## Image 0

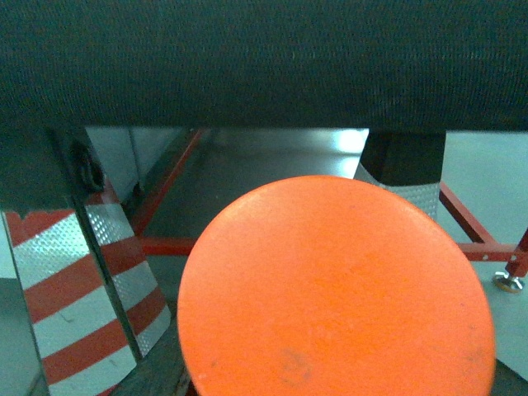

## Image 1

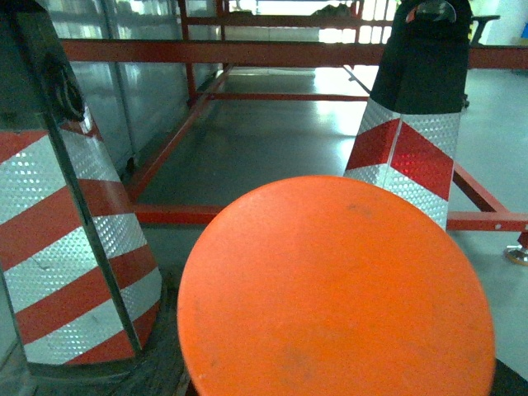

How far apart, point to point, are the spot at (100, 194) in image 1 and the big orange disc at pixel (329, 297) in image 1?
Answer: It's about 20.6 in.
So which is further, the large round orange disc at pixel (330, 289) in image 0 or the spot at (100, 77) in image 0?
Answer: That's the spot at (100, 77) in image 0.
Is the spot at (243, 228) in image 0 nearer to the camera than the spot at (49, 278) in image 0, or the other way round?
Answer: The closer one is the spot at (243, 228) in image 0.
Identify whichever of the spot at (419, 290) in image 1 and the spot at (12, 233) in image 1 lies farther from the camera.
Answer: The spot at (12, 233) in image 1 is deeper.
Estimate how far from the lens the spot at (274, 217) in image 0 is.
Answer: Its depth is about 2.4 in.
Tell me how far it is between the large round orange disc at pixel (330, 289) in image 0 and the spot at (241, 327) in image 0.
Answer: That's roughly 0.7 in.
